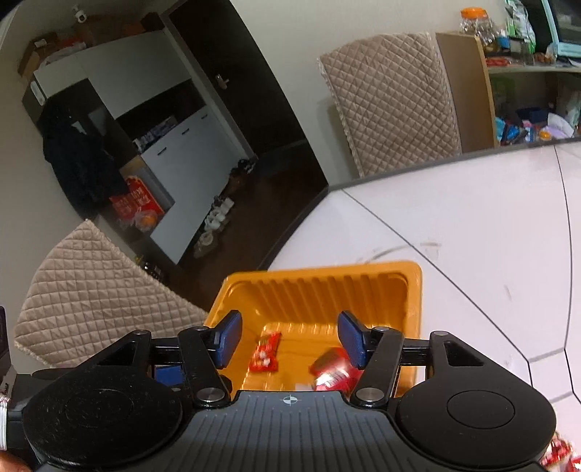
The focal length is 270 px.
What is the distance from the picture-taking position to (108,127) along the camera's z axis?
1.537 metres

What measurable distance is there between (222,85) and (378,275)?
117.90 inches

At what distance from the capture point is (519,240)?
234 millimetres

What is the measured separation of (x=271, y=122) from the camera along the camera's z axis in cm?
266.3

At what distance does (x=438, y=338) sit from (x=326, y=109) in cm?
123.0

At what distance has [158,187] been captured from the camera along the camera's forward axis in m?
1.875

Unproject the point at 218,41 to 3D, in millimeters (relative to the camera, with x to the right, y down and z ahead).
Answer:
(-745, -2147, 2091)

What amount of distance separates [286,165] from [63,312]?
231.4 centimetres

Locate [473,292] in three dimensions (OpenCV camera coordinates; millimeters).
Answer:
(187, 42, 230)

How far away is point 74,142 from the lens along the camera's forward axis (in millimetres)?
1361

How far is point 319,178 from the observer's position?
6.756ft

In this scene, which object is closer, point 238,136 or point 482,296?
point 482,296

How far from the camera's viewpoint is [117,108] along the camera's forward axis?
153.7 cm

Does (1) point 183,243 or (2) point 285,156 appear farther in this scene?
(2) point 285,156

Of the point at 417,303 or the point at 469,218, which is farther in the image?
the point at 469,218

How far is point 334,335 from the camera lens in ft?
0.897

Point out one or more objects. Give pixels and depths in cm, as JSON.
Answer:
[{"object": "blurred red packet", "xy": [332, 369], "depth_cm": 20.1}, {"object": "tray", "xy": [327, 283], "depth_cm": 25.3}]

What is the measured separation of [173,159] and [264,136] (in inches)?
45.97
